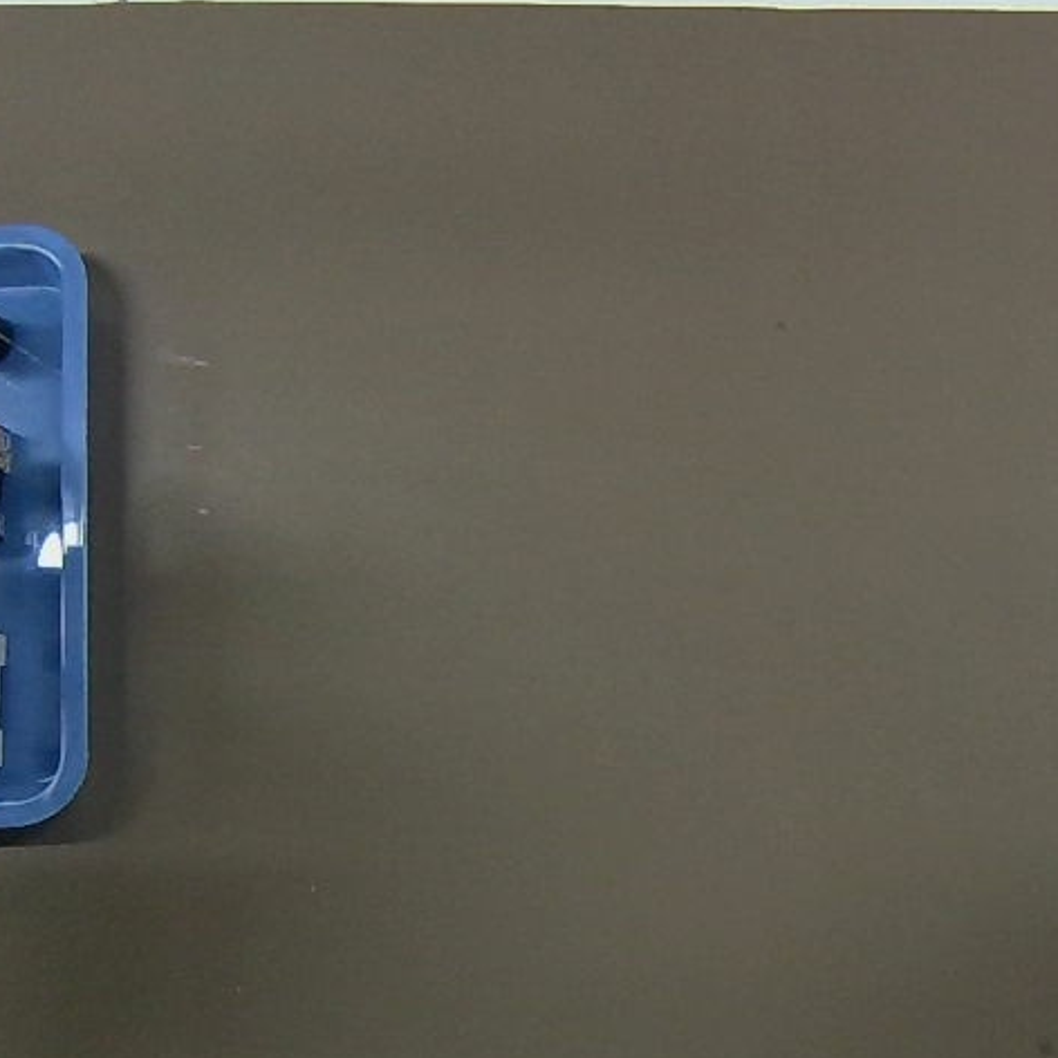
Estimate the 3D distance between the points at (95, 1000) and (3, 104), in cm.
51.6
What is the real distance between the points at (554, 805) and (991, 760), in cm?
24.3
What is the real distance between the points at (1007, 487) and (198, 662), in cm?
46.4
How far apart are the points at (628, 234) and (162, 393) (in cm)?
28.1
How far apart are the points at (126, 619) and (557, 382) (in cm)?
27.4
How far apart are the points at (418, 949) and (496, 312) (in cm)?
36.2
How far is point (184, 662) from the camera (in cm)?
85.4
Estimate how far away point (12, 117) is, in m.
0.888
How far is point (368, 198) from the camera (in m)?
0.885
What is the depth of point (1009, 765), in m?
0.850
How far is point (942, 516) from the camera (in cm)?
86.7
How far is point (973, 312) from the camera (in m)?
0.879
